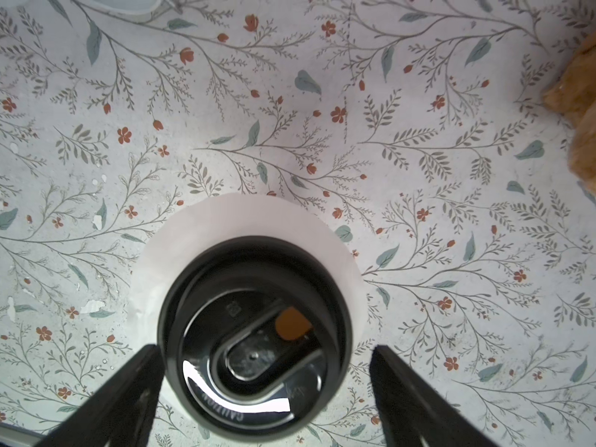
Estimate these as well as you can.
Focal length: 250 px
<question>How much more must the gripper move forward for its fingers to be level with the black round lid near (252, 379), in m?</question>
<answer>0.005</answer>
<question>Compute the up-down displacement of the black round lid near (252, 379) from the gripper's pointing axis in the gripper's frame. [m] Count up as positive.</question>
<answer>-0.018</answer>
